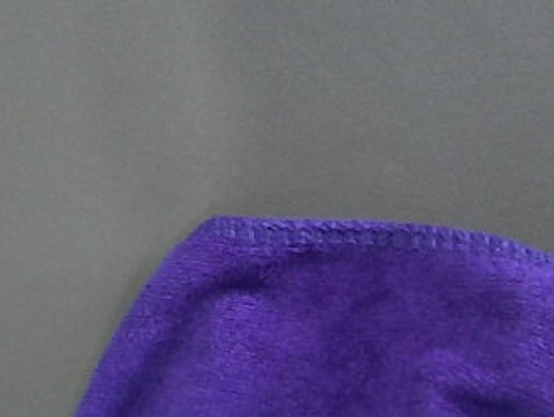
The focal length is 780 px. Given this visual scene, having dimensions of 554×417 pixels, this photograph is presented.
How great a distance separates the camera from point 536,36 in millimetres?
186

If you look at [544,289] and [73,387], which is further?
[73,387]

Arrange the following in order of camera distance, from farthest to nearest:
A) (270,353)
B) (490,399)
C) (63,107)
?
(63,107)
(270,353)
(490,399)

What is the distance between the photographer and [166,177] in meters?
0.208

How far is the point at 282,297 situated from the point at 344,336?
1.8 cm

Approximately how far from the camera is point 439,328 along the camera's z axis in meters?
0.175

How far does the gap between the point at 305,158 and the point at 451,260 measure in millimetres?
46

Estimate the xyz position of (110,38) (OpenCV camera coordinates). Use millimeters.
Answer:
(-42, -43, 211)

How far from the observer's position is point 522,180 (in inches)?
7.36

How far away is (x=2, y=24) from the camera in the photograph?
218mm

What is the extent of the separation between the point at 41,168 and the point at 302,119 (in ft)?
0.235

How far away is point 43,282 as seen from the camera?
0.711ft

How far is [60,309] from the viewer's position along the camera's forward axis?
21.6 centimetres

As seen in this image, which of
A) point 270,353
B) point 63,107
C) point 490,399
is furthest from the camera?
point 63,107

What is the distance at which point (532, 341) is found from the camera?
0.164m

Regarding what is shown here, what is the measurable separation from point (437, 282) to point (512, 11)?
0.221 feet

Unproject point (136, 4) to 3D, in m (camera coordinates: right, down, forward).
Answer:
(-0.035, -0.052, 0.210)

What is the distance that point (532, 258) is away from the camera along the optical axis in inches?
6.77

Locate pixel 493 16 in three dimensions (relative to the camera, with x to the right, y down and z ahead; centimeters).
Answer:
(5.2, -4.6, 18.8)

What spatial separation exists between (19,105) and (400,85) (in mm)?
101

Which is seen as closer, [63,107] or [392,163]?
[392,163]
